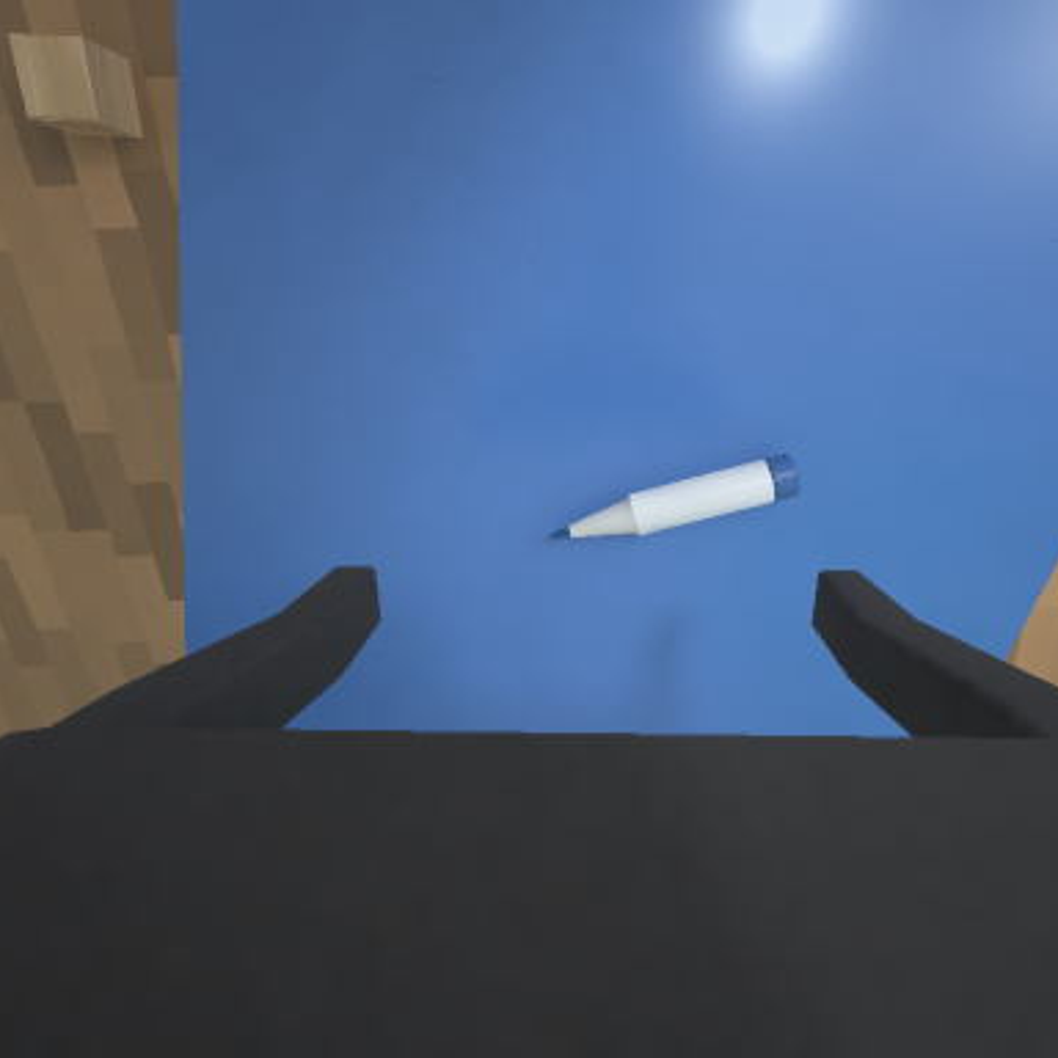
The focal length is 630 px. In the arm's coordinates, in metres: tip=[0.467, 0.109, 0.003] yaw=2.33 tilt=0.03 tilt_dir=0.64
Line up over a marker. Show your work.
Marker: pixel (692, 500)
Where the gripper would land: (597, 483)
Gap right in the image ≈ 0.032 m
Gap up in the image ≈ -0.001 m
Image right, in the arm's axes = (cos(yaw), sin(yaw)) = (cos(2.33), sin(2.33)) = (-0.688, 0.725)
Image up, in the arm's axes = (-sin(yaw), cos(yaw)) = (-0.725, -0.688)
Move = gap right × image right + gap up × image up = 0.032 × (-0.688, 0.725) + (-0.001) × (-0.725, -0.688) = (-0.021, 0.024) m
New position = tip + move = (0.467, 0.109) + (-0.021, 0.024) = (0.446, 0.133) m
Length of the move = √((-0.021)² + 0.024²) = 0.032 m
Lined up before moving (within 0.02 m)? 0.032 ≥ 0.02, so no
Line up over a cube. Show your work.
Cube: pixel (75, 86)
Where the gripper would land: (597, 483)
Gap right in the image ≈ -0.137 m
Gap up in the image ≈ 0.114 m
Image right, in the arm's axes = (cos(yaw), sin(yaw)) = (cos(2.33), sin(2.33)) = (-0.688, 0.725)
Image up, in the arm's axes = (-sin(yaw), cos(yaw)) = (-0.725, -0.688)
Move = gap right × image right + gap up × image up = -0.137 × (-0.688, 0.725) + 0.114 × (-0.725, -0.688) = (0.012, -0.178) m
New position = tip + move = (0.467, 0.109) + (0.012, -0.178) = (0.479, -0.069) m
Length of the move = √(0.012² + (-0.178)²) = 0.178 m
Lined up before moving (within 0.02 m)? 0.178 ≥ 0.02, so no
